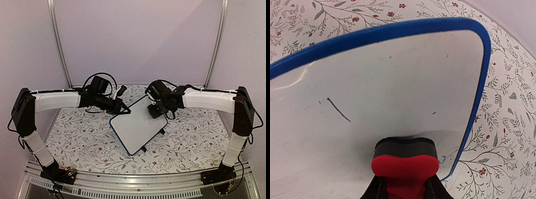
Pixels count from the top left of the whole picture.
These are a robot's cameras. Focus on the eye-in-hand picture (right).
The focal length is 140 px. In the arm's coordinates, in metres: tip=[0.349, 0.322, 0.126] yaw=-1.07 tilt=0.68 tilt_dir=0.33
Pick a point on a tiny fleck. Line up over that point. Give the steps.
Tiny fleck: pixel (433, 113)
Spot straight below the gripper: (405, 171)
Gap right in the image ≈ 0.014 m
Gap up in the image ≈ 0.039 m
Image right, in the arm's axes = (cos(yaw), sin(yaw)) = (cos(-1.07), sin(-1.07)) = (0.480, -0.877)
Image up, in the arm's axes = (-sin(yaw), cos(yaw)) = (0.877, 0.480)
Move = gap right × image right + gap up × image up = 0.014 × (0.480, -0.877) + 0.039 × (0.877, 0.480) = (0.041, 0.006) m
New position = tip + move = (0.349, 0.322) + (0.041, 0.006) = (0.390, 0.328) m
Length of the move = √(0.041² + 0.006²) = 0.041 m
Lined up to begin with (within 0.02 m)? 0.041 ≥ 0.02, so no
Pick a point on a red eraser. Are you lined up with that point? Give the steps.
Red eraser: pixel (405, 164)
Spot straight below the gripper: (405, 171)
Gap right in the image ≈ -0.004 m
Gap up in the image ≈ 0.011 m
Image right, in the arm's axes = (cos(yaw), sin(yaw)) = (cos(-1.07), sin(-1.07)) = (0.480, -0.877)
Image up, in the arm's axes = (-sin(yaw), cos(yaw)) = (0.877, 0.480)
Move = gap right × image right + gap up × image up = -0.004 × (0.480, -0.877) + 0.011 × (0.877, 0.480) = (0.008, 0.009) m
New position = tip + move = (0.349, 0.322) + (0.008, 0.009) = (0.357, 0.331) m
Length of the move = √(0.008² + 0.009²) = 0.012 m
Lined up (within 0.02 m)? 0.012 < 0.02, so yes
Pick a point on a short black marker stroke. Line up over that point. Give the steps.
Short black marker stroke: pixel (338, 110)
Spot straight below the gripper: (405, 171)
Gap right in the image ≈ -0.036 m
Gap up in the image ≈ 0.038 m
Image right, in the arm's axes = (cos(yaw), sin(yaw)) = (cos(-1.07), sin(-1.07)) = (0.480, -0.877)
Image up, in the arm's axes = (-sin(yaw), cos(yaw)) = (0.877, 0.480)
Move = gap right × image right + gap up × image up = -0.036 × (0.480, -0.877) + 0.038 × (0.877, 0.480) = (0.016, 0.050) m
New position = tip + move = (0.349, 0.322) + (0.016, 0.050) = (0.365, 0.372) m
Length of the move = √(0.016² + 0.050²) = 0.052 m
Lined up to begin with (within 0.02 m)? 0.052 ≥ 0.02, so no
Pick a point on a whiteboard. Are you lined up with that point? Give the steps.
Whiteboard: pixel (395, 78)
Spot straight below the gripper: (405, 171)
Gap right in the image ≈ -0.010 m
Gap up in the image ≈ 0.052 m
Image right, in the arm's axes = (cos(yaw), sin(yaw)) = (cos(-1.07), sin(-1.07)) = (0.480, -0.877)
Image up, in the arm's axes = (-sin(yaw), cos(yaw)) = (0.877, 0.480)
Move = gap right × image right + gap up × image up = -0.010 × (0.480, -0.877) + 0.052 × (0.877, 0.480) = (0.041, 0.034) m
New position = tip + move = (0.349, 0.322) + (0.041, 0.034) = (0.390, 0.356) m
Length of the move = √(0.041² + 0.034²) = 0.053 m
Lined up (within 0.02 m)? 0.053 ≥ 0.02, so no
